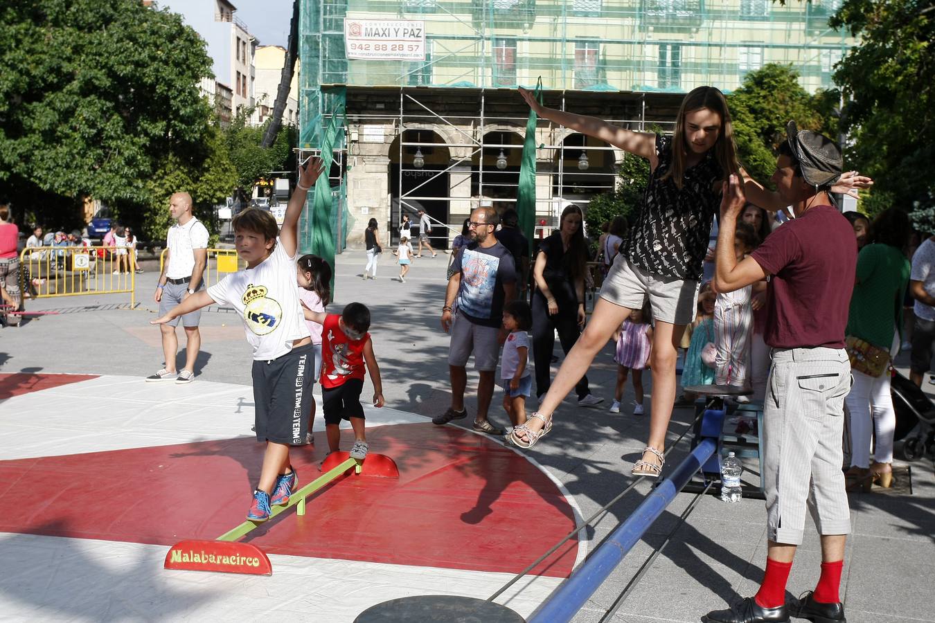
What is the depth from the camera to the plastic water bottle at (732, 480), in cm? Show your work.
Opposite edges: (731, 451), (731, 502)
Actual size parallel to the image plane ≈ 32.2 cm
Size in the image = 502 - 451 = 51 px
Focal length ≈ 950 px
Depth = focal length · actual size / size in the image = 950 · 32.2 / 51 = 599.8 cm
